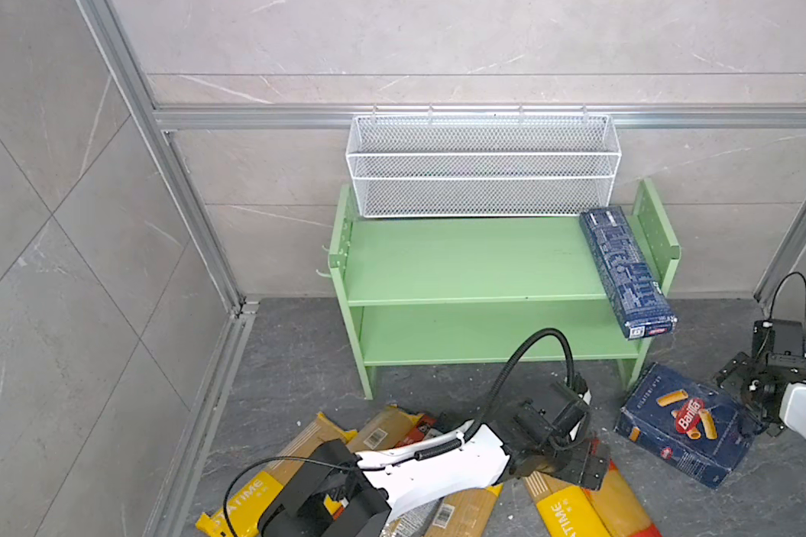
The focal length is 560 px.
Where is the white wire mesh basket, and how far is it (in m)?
(390, 176), 1.019 m
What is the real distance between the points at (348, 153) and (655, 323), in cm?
52.7
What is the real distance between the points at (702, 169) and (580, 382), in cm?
51.6
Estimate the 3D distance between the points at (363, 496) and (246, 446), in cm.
60.7
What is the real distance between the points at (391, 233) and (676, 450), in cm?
60.4
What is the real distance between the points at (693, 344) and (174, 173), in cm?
104.4
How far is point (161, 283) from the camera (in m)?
1.006
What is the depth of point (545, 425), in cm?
68.4
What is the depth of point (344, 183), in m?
0.897
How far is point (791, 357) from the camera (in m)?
0.745
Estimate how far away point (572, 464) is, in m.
0.783
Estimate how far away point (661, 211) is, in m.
0.853
